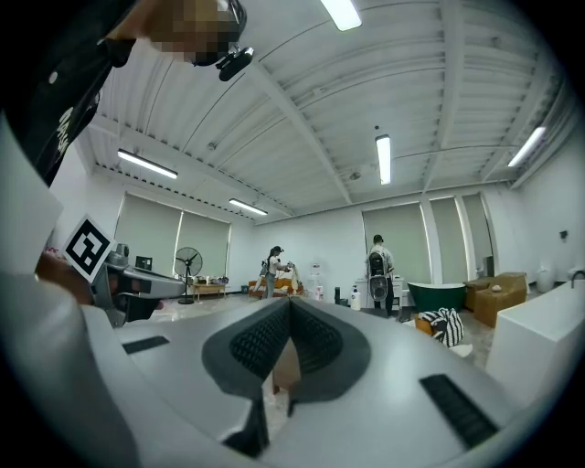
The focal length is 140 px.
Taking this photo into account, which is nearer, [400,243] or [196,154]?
[196,154]

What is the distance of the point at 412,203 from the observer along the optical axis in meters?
2.78

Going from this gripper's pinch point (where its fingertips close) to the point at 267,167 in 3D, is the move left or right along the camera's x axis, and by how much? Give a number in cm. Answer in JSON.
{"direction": "left", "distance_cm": 46.5}

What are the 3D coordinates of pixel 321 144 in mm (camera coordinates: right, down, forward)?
(418, -1253, 1793)

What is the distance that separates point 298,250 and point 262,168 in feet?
8.61

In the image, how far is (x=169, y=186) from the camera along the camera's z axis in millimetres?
2741

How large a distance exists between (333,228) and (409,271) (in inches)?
88.57

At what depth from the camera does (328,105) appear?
1.25 metres

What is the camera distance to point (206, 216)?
3986 mm

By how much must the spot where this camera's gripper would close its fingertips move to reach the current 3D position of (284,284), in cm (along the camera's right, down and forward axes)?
(-22.0, 151.6, 375.5)

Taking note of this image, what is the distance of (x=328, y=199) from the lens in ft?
12.06

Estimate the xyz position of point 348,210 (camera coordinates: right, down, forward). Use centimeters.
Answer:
(155.2, -56.2, 363.1)

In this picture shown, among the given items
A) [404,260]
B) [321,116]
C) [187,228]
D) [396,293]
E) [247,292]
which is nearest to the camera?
[321,116]

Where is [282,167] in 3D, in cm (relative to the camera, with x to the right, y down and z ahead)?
(-17.9, -117.9, 243.0)

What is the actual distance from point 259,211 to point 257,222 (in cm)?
203.5

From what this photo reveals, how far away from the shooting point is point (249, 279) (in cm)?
491.8

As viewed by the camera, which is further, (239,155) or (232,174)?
(232,174)

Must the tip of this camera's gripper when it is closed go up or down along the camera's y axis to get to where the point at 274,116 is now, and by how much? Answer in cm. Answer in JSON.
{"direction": "up", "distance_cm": 147.3}

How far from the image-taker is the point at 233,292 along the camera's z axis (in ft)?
14.16

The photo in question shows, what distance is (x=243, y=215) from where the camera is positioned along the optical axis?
502.2 cm

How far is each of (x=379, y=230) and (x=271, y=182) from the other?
286.1cm

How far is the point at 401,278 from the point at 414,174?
7.181ft

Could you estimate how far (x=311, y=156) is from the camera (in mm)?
2148

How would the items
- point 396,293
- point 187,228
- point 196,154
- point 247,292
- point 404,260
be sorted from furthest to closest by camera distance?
point 247,292 > point 187,228 > point 404,260 > point 396,293 > point 196,154

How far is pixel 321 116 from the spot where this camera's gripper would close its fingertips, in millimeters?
1998

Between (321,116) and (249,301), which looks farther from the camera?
(249,301)

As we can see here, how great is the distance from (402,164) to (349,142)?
4.076 feet
